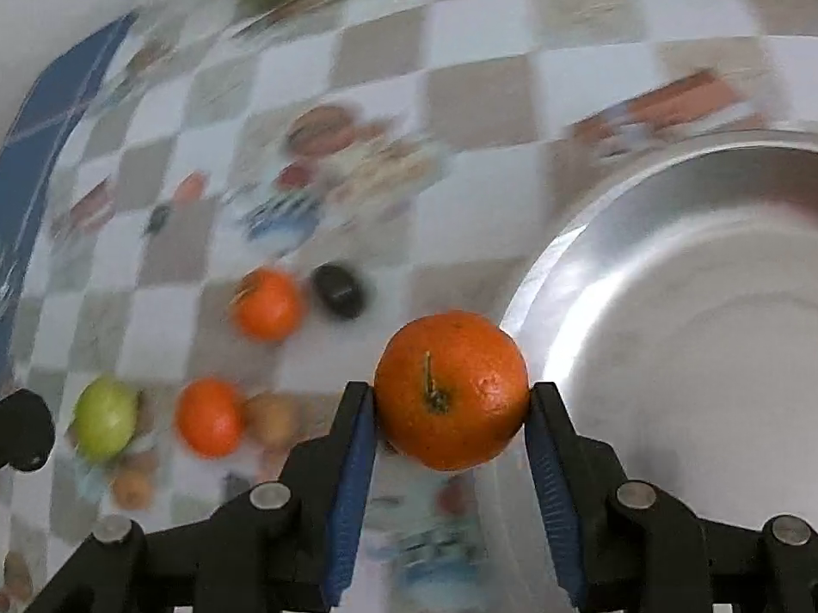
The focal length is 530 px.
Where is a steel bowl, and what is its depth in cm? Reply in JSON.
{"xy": [776, 386], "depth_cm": 17.9}
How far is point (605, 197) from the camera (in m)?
0.20
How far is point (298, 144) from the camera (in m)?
0.31
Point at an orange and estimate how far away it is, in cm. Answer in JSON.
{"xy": [451, 401], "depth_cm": 10.8}
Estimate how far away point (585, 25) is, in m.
0.28
